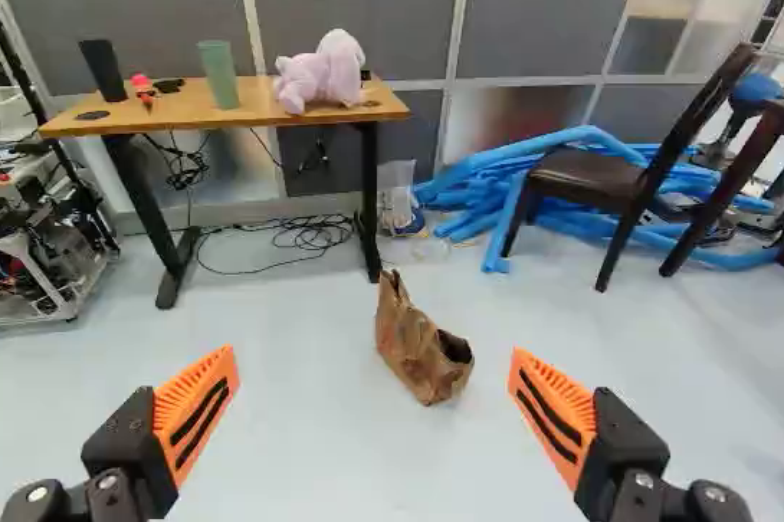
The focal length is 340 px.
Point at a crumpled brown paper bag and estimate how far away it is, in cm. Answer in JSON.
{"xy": [419, 345], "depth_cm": 102.0}
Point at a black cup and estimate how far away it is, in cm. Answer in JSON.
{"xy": [101, 69], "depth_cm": 105.3}
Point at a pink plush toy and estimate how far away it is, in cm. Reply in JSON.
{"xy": [320, 72], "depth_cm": 102.6}
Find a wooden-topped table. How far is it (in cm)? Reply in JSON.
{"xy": [189, 111], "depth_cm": 104.2}
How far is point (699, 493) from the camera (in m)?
0.10
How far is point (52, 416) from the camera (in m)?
1.04
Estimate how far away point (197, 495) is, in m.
0.89
